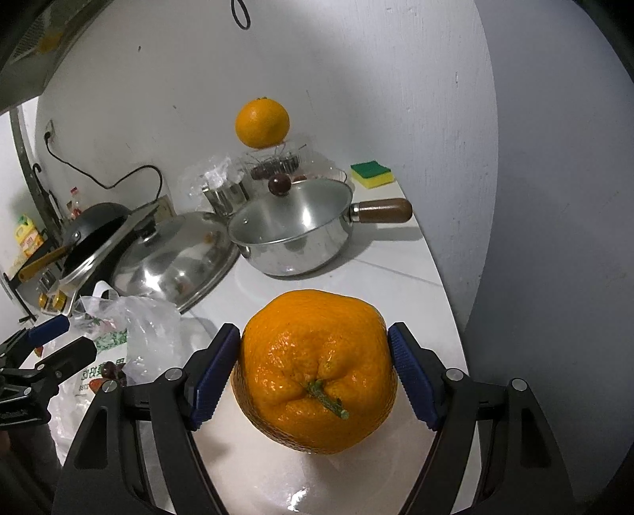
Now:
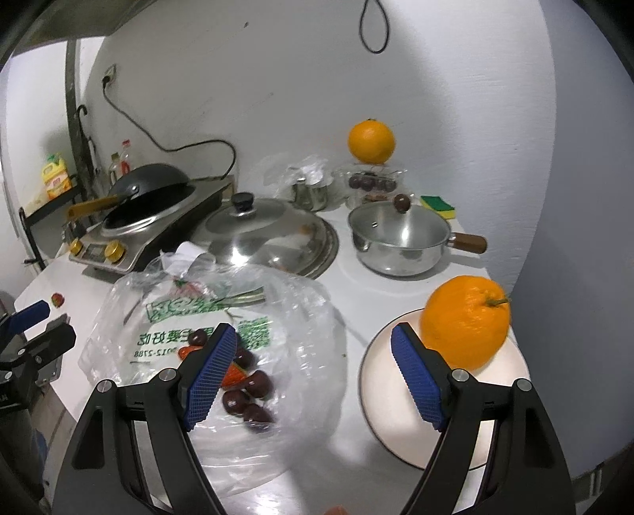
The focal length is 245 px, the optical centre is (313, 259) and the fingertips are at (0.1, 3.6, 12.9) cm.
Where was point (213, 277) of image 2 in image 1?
[118, 311]
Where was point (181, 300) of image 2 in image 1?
[105, 336]
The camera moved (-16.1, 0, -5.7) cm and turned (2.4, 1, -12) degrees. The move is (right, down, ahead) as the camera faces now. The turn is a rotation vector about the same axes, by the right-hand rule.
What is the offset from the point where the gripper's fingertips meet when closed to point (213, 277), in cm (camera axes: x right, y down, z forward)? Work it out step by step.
In image 1: (118, 311)
Lens distortion: too large to triangulate
Estimated depth ≈ 29.6 cm
Right of the camera ≈ -12.8 cm
Down from the camera ≈ 2.3 cm
Offset = (right, down, depth) - fingertips = (-12.8, 2.3, 29.6) - (0.1, 3.6, 12.9) = (-12.9, -1.3, 16.7) cm
Is that point where the fingertips would close? no
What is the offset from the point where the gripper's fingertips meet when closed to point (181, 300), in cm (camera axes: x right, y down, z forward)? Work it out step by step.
In image 1: (105, 336)
Lens distortion: too large to triangulate
Estimated depth ≈ 31.3 cm
Right of the camera ≈ -18.9 cm
Down from the camera ≈ 5.9 cm
Offset = (right, down, depth) - fingertips = (-18.9, 5.9, 31.3) - (0.1, 3.6, 12.9) = (-19.0, 2.3, 18.4) cm
Is that point where the fingertips would close? no
